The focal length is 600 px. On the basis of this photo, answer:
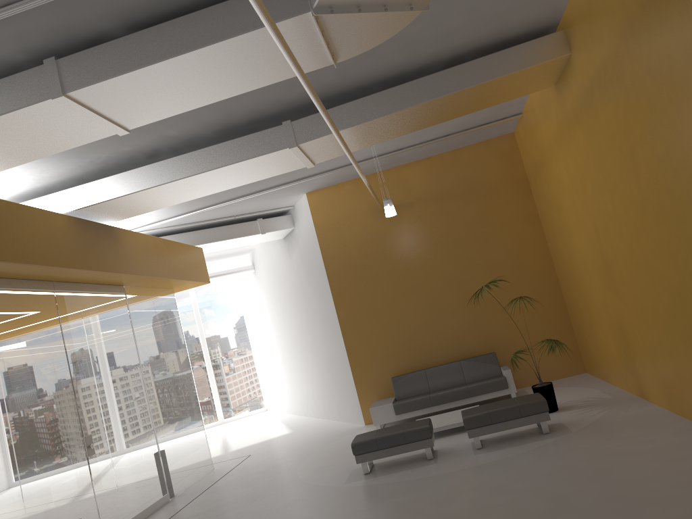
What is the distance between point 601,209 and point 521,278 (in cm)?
377

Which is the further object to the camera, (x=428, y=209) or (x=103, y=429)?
(x=428, y=209)

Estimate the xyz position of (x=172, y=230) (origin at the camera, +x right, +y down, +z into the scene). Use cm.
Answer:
(-338, -57, 1170)

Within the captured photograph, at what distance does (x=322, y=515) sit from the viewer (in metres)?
6.15

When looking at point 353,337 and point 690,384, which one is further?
point 353,337

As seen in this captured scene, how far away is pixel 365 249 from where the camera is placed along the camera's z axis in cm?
1127

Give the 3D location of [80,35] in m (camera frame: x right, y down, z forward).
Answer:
(-2.07, -1.75, 4.68)

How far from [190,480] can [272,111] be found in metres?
6.06

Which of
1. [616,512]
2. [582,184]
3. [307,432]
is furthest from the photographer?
[307,432]

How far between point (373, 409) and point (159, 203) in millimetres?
4814

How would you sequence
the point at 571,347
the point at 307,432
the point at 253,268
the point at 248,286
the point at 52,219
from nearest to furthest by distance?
the point at 52,219 → the point at 571,347 → the point at 307,432 → the point at 253,268 → the point at 248,286

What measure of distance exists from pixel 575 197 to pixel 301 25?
16.4ft

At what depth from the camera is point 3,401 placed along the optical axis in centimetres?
619

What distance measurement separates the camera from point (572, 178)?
26.2ft

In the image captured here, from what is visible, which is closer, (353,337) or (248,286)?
(353,337)

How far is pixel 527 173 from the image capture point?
10.8 meters

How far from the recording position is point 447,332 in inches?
430

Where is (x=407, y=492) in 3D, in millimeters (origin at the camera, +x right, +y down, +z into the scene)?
(639, 2405, 6191)

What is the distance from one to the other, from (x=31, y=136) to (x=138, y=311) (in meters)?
4.58

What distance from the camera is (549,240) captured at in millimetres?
10499

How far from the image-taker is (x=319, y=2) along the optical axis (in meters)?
4.35

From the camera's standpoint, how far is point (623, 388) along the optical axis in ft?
27.4

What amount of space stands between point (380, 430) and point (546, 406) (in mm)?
2074
